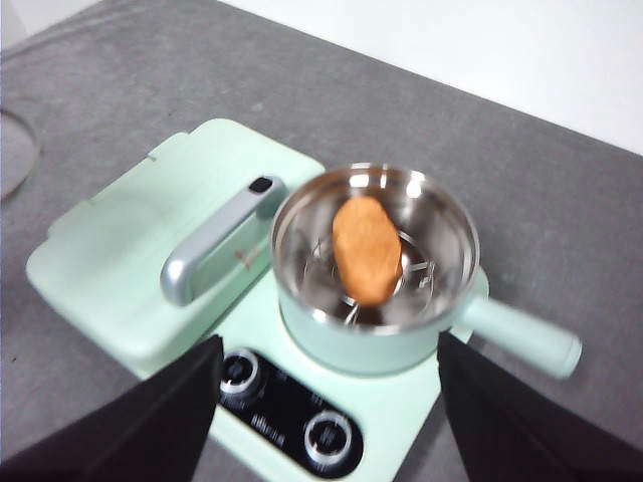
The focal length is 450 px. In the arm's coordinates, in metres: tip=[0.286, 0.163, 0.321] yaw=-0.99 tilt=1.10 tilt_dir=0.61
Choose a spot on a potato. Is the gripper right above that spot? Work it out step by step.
Potato: at (367, 249)
Going straight down, the gripper lands: below the image
Gap right in the image ≈ 0.020 m
Gap up in the image ≈ 0.159 m
Image right, in the arm's axes = (cos(yaw), sin(yaw)) = (cos(-0.99), sin(-0.99)) = (0.549, -0.836)
Image up, in the arm's axes = (-sin(yaw), cos(yaw)) = (0.836, 0.549)
Move = gap right × image right + gap up × image up = 0.020 × (0.549, -0.836) + 0.159 × (0.836, 0.549) = (0.144, 0.071) m
Target = tip + move = (0.286, 0.163) + (0.144, 0.071) = (0.430, 0.234) m
Length of the move = √(0.144² + 0.071²) = 0.161 m
Lined up (within 0.02 m)? 0.161 ≥ 0.02, so no
